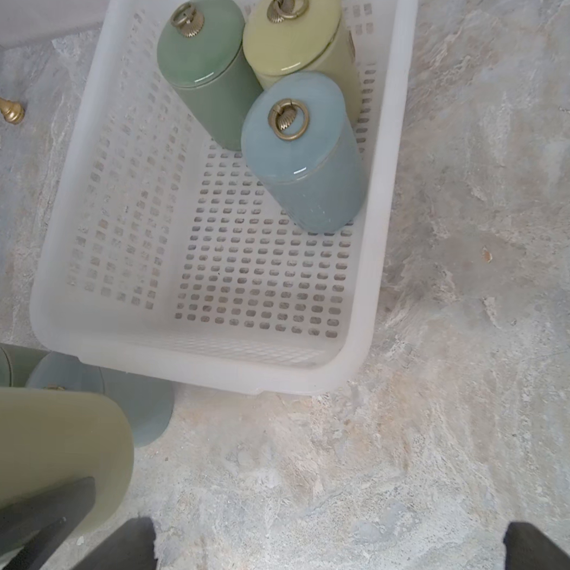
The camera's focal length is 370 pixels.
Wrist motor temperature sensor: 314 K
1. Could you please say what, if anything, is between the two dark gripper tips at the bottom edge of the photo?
Nothing is between the two gripper tips except a view of the bare surface.
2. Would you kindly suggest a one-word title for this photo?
Canisters
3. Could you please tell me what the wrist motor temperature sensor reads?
314 K
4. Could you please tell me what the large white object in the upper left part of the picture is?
It is a white plastic basket with small holes in it.
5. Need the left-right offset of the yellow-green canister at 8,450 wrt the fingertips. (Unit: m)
0.129 metres to the left
